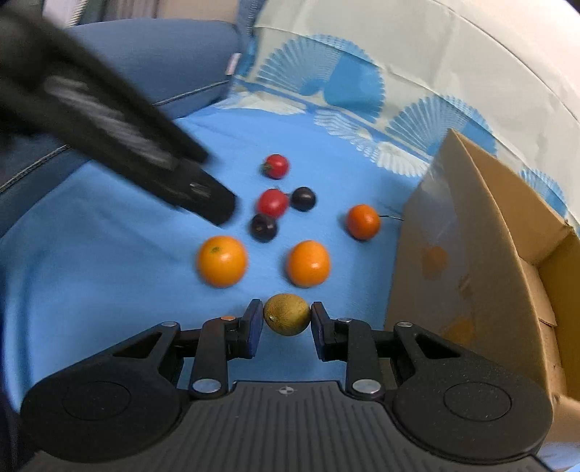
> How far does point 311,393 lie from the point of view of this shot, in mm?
approx. 54 mm
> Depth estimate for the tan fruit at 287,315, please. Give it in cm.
approx. 13.7 cm
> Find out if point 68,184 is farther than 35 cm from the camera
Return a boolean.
false
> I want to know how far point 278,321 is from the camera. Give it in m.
approx. 0.137 m
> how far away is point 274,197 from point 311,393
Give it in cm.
approx. 22.4 cm
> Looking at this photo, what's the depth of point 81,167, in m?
approx. 0.253 m
